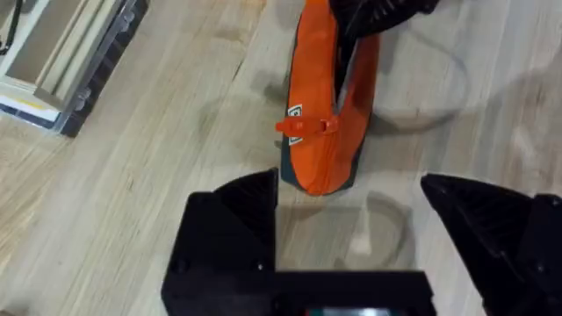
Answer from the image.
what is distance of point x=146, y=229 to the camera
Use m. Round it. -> About 0.33 metres from the camera.
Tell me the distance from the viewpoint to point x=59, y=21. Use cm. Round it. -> Around 32 centimetres.
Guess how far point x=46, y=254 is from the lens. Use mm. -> About 325 millimetres.
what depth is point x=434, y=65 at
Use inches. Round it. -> About 15 inches.
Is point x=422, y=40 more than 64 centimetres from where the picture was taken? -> no
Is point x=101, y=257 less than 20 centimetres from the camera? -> no
